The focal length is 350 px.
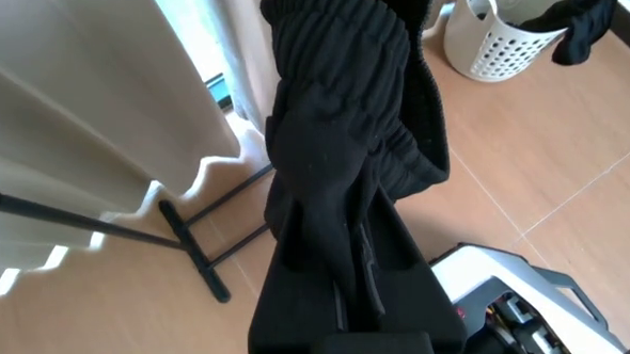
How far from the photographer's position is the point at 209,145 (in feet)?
3.708

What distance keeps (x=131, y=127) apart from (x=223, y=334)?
0.694 metres

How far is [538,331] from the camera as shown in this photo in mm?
873

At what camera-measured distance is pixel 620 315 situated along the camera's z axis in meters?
1.065

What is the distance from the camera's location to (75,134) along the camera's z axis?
75.8 centimetres

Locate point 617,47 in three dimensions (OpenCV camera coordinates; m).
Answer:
(1.148, -0.492, 1.334)

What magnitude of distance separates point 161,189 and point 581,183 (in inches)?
57.16

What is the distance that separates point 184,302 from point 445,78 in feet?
4.005

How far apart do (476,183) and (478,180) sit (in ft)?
0.047

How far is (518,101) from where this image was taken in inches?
50.24

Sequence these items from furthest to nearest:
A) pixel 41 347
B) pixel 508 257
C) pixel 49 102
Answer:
pixel 41 347, pixel 508 257, pixel 49 102

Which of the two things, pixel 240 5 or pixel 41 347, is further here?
pixel 41 347

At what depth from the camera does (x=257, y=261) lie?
1.152 metres

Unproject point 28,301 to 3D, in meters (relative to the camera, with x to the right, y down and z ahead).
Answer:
(-0.963, 0.419, 1.135)

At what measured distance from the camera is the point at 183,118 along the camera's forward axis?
95.5cm

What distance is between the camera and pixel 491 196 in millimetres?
1180

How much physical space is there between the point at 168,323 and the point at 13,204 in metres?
0.805

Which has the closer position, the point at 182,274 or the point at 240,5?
the point at 240,5

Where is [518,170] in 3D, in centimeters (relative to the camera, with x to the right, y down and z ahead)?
(70.1, -2.4, 120.5)

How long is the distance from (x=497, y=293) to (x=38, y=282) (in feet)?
4.667

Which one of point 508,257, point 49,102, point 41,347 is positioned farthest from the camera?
point 41,347

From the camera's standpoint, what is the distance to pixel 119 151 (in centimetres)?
85.3
